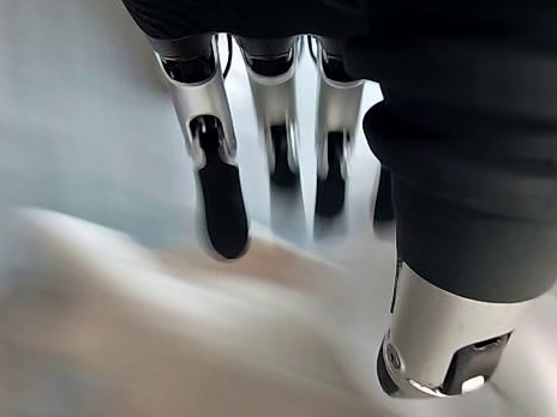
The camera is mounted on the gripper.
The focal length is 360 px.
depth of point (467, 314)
About 3.2 inches
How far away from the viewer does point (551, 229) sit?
About 2.4 inches
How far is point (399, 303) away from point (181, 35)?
About 3.7 inches
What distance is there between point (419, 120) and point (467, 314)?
About 1.9 inches
